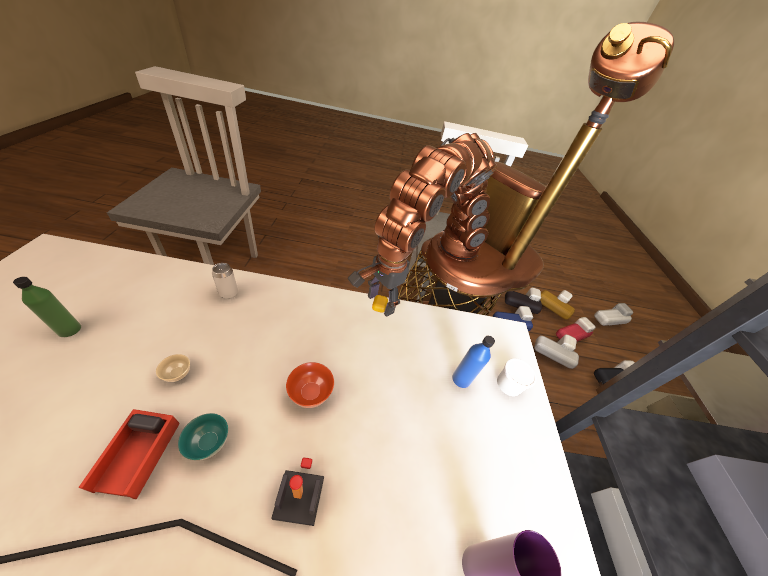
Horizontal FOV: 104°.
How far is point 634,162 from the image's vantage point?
3.697 meters

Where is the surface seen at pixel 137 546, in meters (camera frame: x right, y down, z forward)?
(-0.471, 0.494, 0.573)

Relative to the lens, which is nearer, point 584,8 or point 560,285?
point 560,285

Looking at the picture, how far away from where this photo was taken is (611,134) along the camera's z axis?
418.9 cm

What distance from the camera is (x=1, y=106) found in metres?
2.644

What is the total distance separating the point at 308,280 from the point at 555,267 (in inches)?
87.59

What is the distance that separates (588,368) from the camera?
201.8 cm

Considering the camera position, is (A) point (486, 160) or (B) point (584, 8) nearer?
(A) point (486, 160)

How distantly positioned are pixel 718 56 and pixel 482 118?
262.4cm

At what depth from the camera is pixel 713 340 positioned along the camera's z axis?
58.9cm

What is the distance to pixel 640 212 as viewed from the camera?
347.5 centimetres

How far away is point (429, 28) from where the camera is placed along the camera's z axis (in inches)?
164.69

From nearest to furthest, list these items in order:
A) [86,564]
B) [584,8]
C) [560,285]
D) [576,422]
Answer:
[86,564], [576,422], [560,285], [584,8]

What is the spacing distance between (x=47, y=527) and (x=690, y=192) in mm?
4569

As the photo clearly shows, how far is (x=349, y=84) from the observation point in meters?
4.747

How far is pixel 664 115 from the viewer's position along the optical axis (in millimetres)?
3397

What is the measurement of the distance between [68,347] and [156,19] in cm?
542.7

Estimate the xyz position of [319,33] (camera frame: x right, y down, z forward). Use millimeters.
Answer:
(-934, -3684, 4341)

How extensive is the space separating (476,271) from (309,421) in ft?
2.539

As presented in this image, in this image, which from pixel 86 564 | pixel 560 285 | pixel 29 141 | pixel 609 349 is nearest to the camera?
pixel 86 564

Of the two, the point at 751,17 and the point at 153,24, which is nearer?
the point at 751,17

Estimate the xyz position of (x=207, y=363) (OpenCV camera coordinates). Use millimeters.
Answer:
(-496, 212, 842)

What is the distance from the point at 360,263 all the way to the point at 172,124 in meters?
1.433
